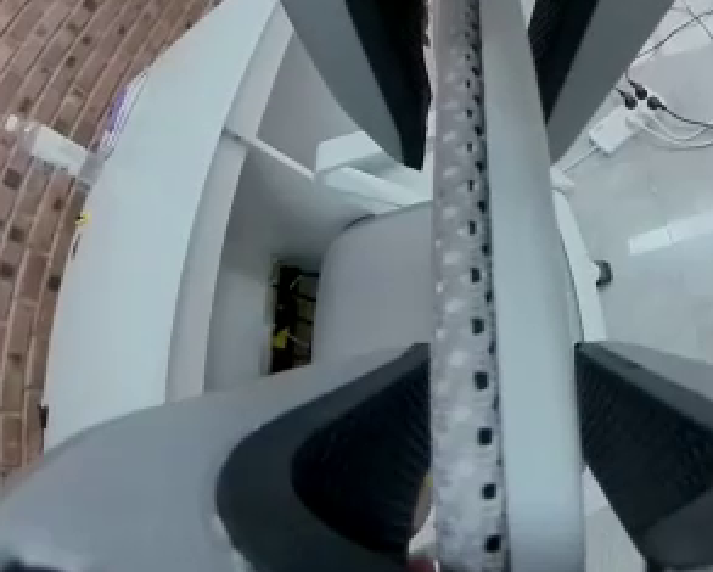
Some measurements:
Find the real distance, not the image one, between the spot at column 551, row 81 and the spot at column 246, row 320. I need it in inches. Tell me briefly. Roughly 39.4 inches in a straight line.
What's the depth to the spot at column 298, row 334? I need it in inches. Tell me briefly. The depth is 53.2 inches.
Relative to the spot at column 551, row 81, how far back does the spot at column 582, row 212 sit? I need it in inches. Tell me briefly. I'd say 28.1 inches.
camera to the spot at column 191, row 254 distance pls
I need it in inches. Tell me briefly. I'd say 17.3 inches.
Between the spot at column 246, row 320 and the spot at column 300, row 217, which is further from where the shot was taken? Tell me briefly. The spot at column 246, row 320 is the farther one.
